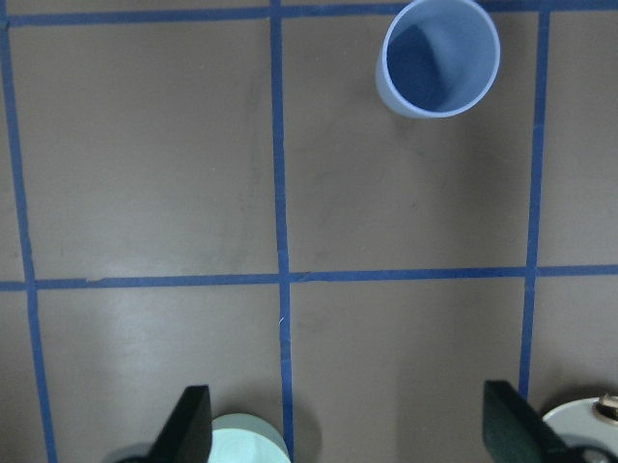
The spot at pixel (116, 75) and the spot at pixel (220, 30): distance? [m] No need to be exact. 0.10
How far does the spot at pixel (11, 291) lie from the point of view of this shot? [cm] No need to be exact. 43
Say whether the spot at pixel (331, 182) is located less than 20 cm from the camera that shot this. no
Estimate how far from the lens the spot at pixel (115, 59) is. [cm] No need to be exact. 39
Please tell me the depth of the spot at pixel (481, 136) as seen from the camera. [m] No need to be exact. 0.40
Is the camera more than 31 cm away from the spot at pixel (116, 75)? yes
